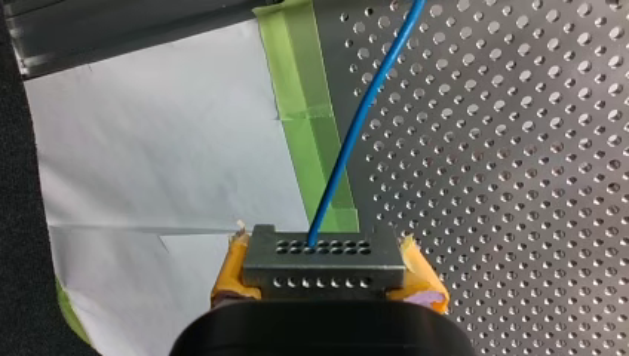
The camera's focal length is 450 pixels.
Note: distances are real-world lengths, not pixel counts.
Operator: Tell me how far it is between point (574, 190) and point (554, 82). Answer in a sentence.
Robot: It comes to 9 cm.
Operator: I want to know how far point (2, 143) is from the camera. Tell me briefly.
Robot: 47 cm, roughly.
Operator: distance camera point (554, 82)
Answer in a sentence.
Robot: Point (554, 82) sits about 34 cm away.
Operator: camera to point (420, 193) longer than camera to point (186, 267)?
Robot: no
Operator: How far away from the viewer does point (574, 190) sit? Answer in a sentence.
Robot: The depth is 37 cm.
